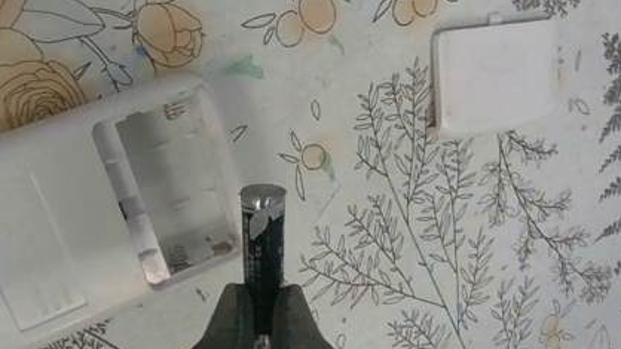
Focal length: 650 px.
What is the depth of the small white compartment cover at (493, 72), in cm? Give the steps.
Actual size ≈ 3.7 cm
Endpoints: (493, 15), (493, 131)
Size in pixels = 131 - 15 = 116 px
Distance = focal length · actual size / size in pixels = 650 · 3.7 / 116 = 20.7 cm
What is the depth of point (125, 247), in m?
0.166
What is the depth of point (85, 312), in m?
0.167
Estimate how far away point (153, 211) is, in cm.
18.0
